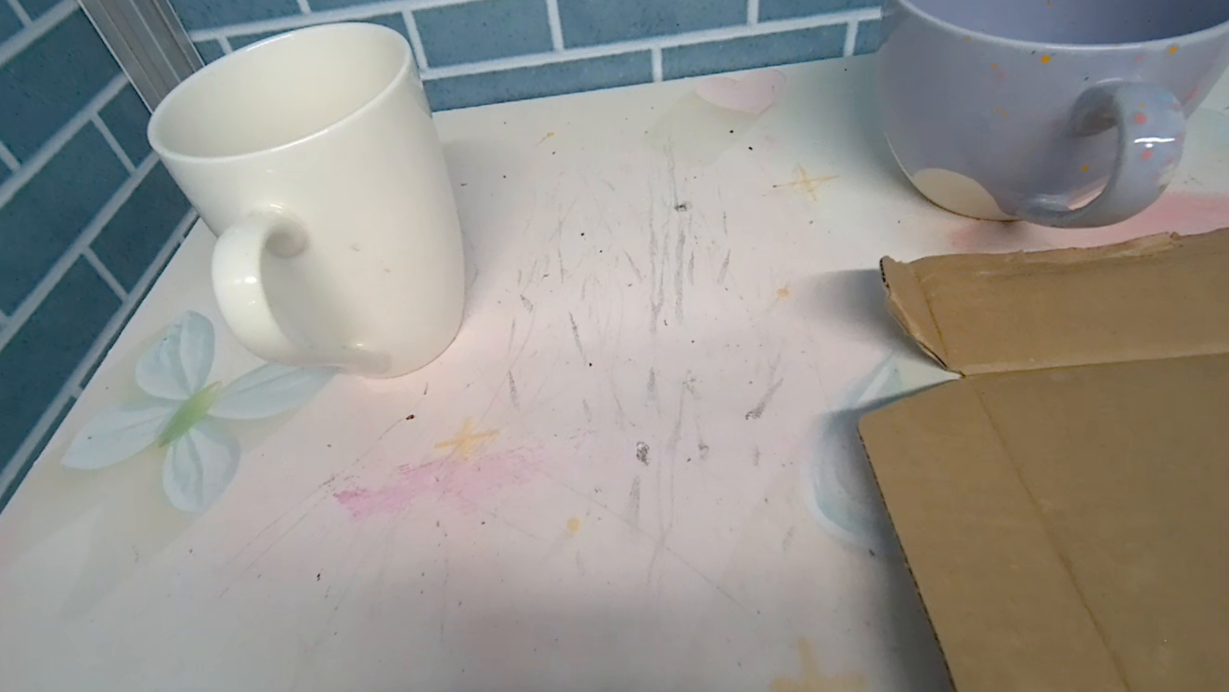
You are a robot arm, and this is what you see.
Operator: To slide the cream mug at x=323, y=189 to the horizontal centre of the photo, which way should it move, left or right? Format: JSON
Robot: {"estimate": "right"}
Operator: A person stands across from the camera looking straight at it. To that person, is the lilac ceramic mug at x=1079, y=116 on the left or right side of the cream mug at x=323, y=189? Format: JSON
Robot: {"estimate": "left"}
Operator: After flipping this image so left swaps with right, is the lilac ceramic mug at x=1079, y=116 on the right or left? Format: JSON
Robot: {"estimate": "left"}
